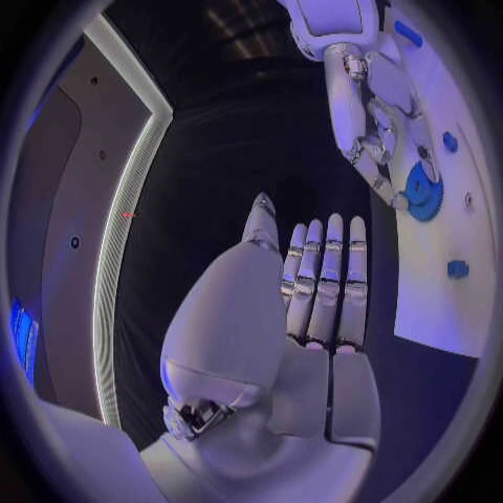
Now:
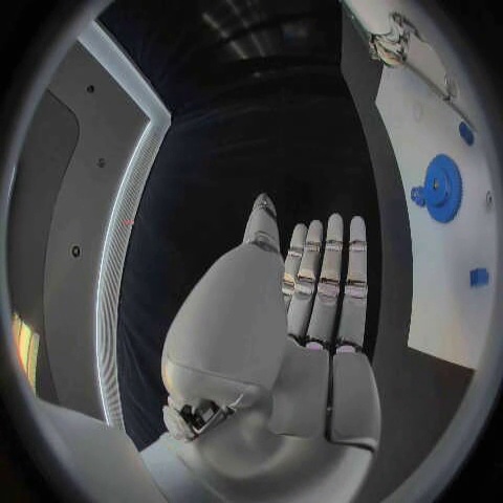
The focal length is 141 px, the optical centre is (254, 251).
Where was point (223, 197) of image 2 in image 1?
[224, 194]
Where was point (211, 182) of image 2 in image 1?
[211, 179]
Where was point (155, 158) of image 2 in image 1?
[156, 153]
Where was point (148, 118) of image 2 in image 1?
[150, 112]
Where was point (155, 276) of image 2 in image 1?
[154, 269]
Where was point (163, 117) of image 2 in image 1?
[166, 112]
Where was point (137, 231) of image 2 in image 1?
[137, 224]
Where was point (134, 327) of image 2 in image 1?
[132, 320]
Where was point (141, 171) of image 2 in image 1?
[142, 165]
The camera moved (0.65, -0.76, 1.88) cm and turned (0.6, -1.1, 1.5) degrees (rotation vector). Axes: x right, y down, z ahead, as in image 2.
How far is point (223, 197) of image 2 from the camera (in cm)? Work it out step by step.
Match in image 1: (224, 194)
Lens distortion: too large to triangulate
Depth by eye ~ 75.0 cm
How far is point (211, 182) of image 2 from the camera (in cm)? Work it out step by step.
Match in image 1: (211, 179)
Lens distortion: too large to triangulate
Depth by eye ~ 80.7 cm
